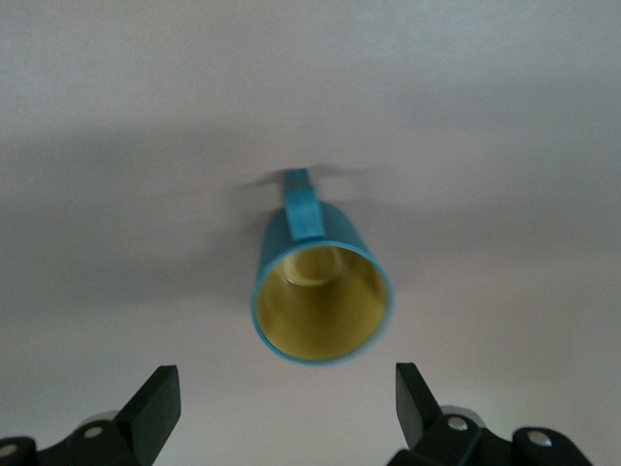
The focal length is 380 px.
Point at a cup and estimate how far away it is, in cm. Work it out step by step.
Pixel: (322, 296)
Edge pixels: (310, 363), (340, 209)
Span in the image = sqrt((340 - 310)^2 + (363 - 209)^2) = 157 px
Actual span ≈ 11.2 cm
Distance from the camera = focal length * actual span / span in the image = 380 * 11.2 / 157 = 27.1 cm
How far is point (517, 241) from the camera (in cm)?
31.2
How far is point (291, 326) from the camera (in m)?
0.253
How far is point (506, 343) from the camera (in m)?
0.352
